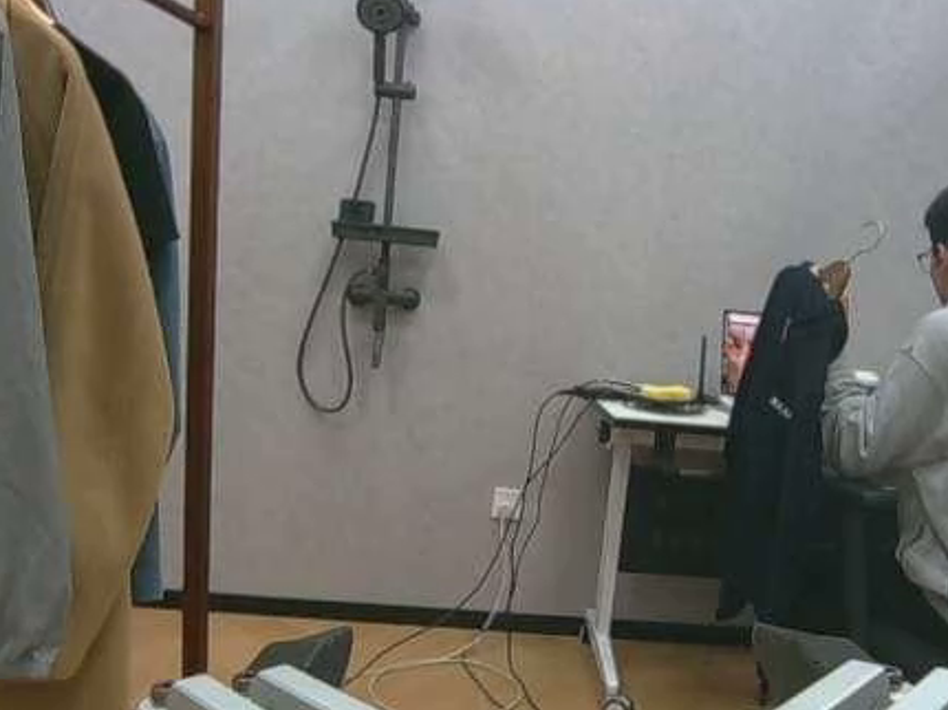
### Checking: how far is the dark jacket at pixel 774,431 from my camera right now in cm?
~164 cm.

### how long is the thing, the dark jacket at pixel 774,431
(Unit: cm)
~66 cm.

